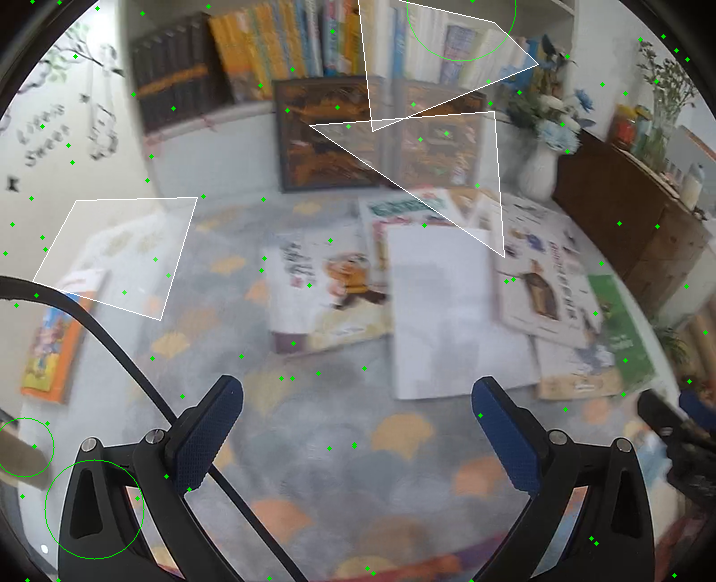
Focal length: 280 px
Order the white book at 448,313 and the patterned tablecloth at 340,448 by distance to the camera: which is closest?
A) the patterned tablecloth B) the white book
A
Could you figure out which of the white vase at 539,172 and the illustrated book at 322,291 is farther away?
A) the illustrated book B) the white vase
B
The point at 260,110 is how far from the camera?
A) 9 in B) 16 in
B
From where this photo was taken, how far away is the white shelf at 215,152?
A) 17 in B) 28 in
A
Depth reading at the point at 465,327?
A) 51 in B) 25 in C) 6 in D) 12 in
D
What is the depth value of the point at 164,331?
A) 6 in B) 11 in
B
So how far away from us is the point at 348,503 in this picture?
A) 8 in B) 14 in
A
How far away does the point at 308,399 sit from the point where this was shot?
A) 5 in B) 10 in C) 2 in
B
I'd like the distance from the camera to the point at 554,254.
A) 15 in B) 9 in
A
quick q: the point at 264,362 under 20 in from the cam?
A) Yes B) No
A
